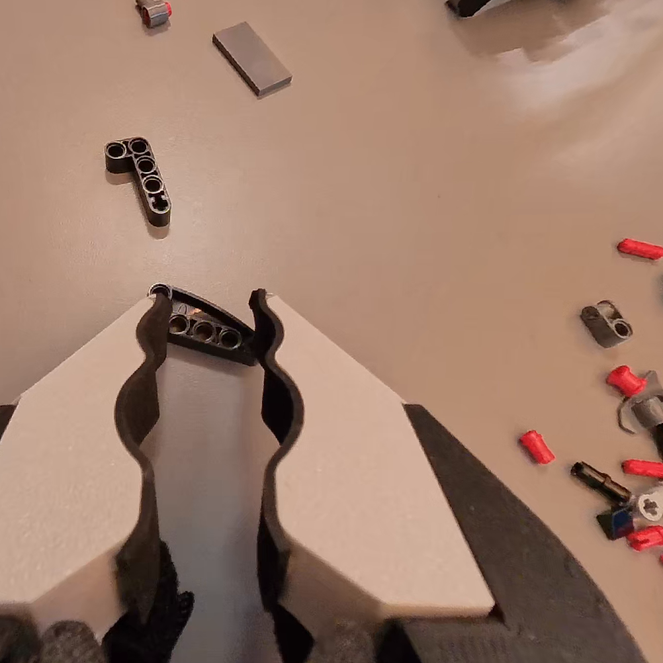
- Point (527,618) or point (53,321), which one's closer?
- Point (527,618) is closer.
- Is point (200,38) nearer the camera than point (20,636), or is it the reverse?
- I'd say point (20,636).
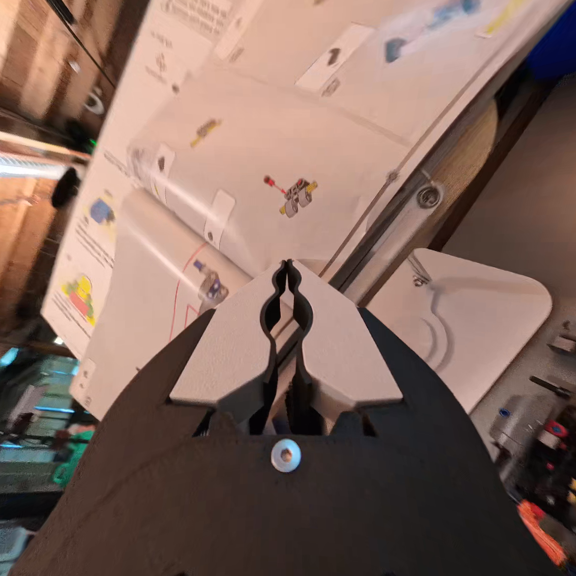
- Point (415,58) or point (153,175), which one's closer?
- Point (415,58) is closer.
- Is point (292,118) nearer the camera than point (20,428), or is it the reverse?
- I'd say point (292,118).
